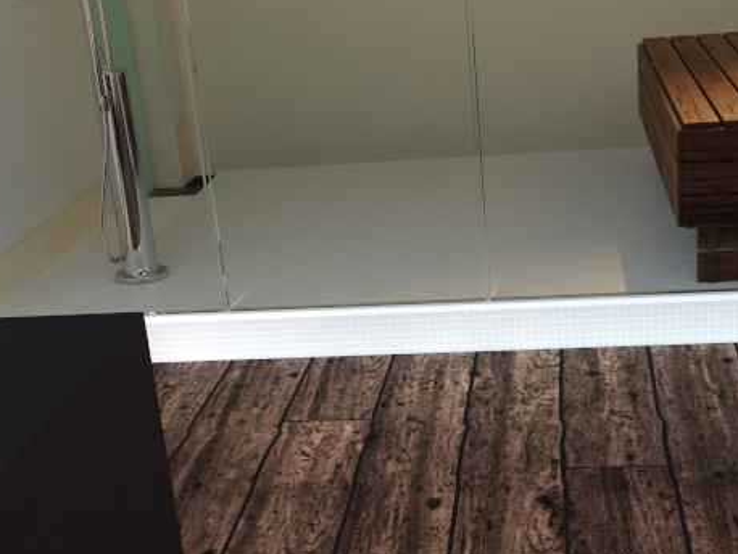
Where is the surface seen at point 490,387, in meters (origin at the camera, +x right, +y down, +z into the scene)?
(0.29, 0.26, 3.39)

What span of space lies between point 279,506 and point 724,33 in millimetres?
1515

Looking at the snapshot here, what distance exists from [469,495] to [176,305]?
1205mm

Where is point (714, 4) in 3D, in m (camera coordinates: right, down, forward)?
(0.79, -0.62, 3.33)

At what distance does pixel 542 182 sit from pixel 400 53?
46 cm

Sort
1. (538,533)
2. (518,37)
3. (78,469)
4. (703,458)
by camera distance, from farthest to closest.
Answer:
(518,37), (703,458), (538,533), (78,469)

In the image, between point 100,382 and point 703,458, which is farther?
point 703,458

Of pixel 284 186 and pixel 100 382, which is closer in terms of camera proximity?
pixel 100 382

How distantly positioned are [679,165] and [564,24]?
434 mm

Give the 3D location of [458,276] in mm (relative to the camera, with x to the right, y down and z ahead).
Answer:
(225, -1, 3608)

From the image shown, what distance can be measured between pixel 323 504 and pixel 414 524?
213mm

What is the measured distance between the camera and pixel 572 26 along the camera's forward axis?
3.38 m

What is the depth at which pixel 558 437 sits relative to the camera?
3.06m

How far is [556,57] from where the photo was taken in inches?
134

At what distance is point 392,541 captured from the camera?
8.68ft

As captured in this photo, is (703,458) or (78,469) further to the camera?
(703,458)

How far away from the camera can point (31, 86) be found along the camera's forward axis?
3577 millimetres

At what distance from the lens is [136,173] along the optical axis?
142 inches

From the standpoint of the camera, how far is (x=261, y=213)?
3.61 metres

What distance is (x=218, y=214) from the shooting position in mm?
3629

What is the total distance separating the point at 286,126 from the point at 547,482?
3.88 ft

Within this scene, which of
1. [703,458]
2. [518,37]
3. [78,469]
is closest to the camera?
[78,469]

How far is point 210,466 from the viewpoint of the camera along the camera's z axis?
3.06 m
